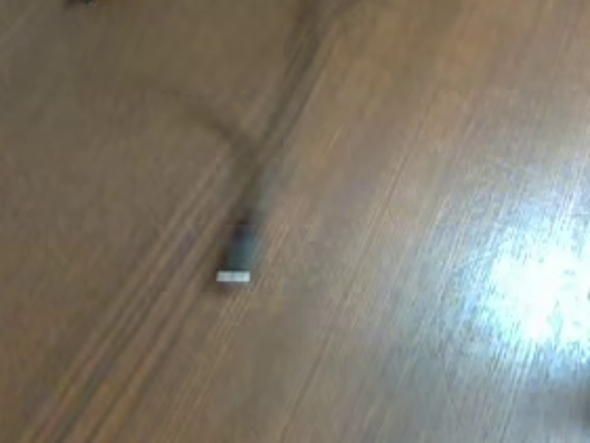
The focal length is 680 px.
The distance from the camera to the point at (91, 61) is 41.2cm.
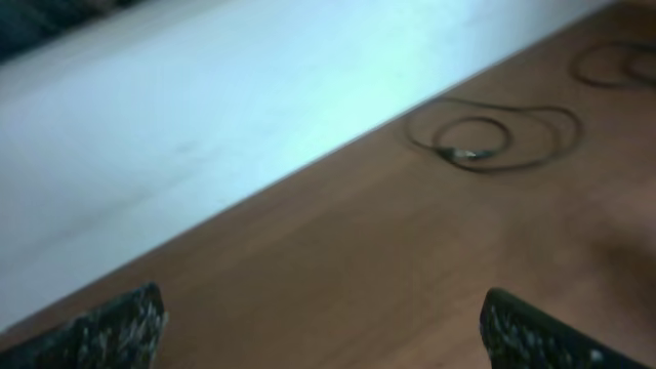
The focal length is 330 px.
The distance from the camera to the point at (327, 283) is 53.2cm.
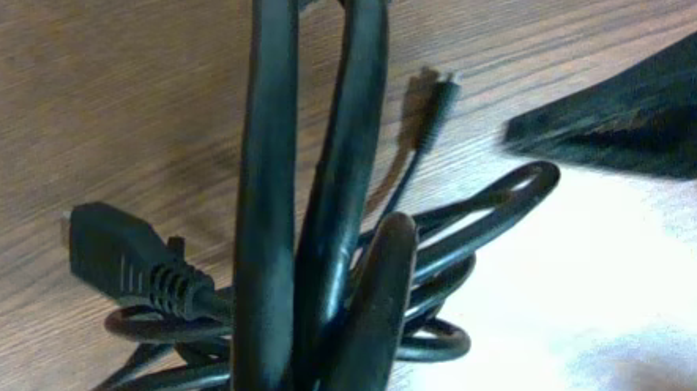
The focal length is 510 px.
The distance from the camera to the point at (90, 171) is 22.1cm.
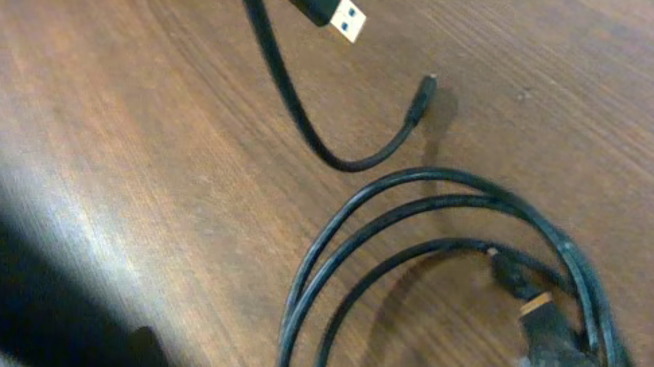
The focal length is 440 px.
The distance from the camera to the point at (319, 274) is 22.3cm.
